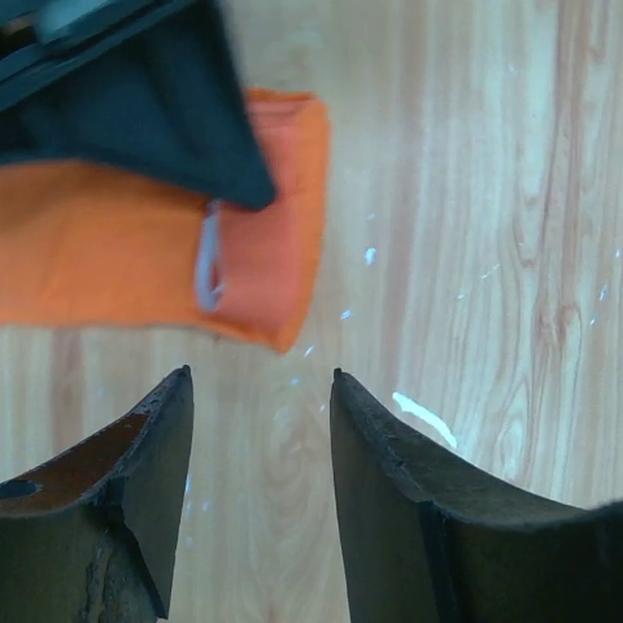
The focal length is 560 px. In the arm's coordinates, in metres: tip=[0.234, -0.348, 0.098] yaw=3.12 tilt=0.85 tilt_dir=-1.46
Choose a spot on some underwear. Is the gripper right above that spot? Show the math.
Underwear: at (82, 247)
Spot straight below the gripper: (289, 352)
Gap right in the picture ≈ -0.079 m
Gap up in the picture ≈ 0.040 m
Picture right, in the arm's axes = (cos(yaw), sin(yaw)) = (cos(3.12), sin(3.12)) = (-1.000, 0.022)
Picture up, in the arm's axes = (-sin(yaw), cos(yaw)) = (-0.022, -1.000)
Move = gap right · picture right + gap up · picture up = -0.079 · (-1.000, 0.022) + 0.040 · (-0.022, -1.000) = (0.078, -0.042) m
Target = tip + move = (0.234, -0.348) + (0.078, -0.042) = (0.312, -0.390) m
Length of the move = √(0.078² + (-0.042)²) = 0.089 m
Lined up (within 0.02 m)? 0.089 ≥ 0.02, so no
